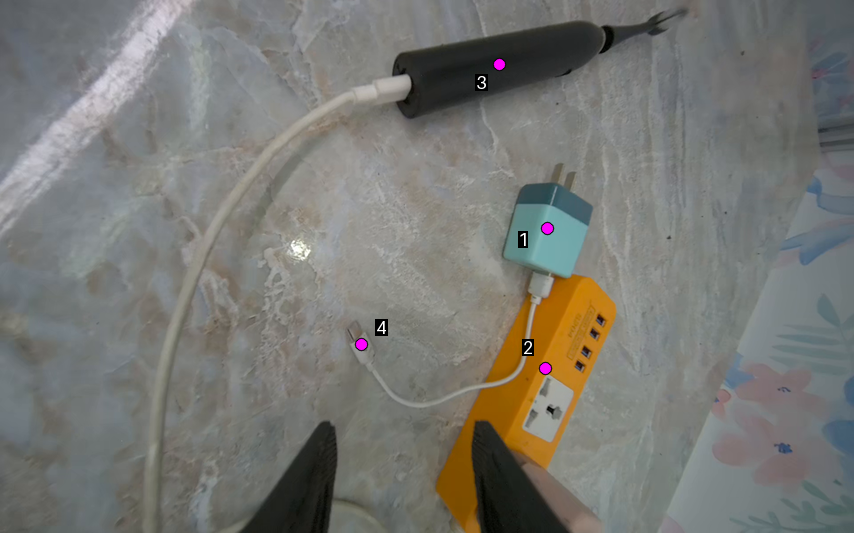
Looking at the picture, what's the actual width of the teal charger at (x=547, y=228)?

about 1.8 inches

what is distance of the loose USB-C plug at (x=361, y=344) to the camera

about 6.0 inches

